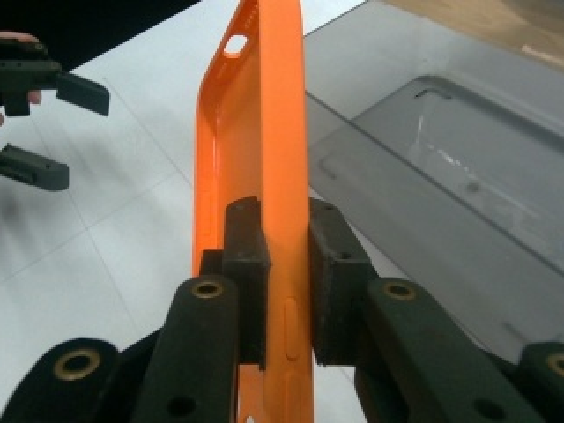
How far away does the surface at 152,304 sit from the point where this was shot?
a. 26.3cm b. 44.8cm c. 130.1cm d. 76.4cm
a
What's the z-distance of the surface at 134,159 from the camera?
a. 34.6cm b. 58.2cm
a
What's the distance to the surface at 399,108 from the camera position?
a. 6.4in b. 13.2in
b
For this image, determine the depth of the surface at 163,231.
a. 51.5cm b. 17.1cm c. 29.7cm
c
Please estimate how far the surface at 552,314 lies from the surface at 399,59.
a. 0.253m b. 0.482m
a
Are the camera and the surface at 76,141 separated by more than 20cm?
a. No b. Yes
b
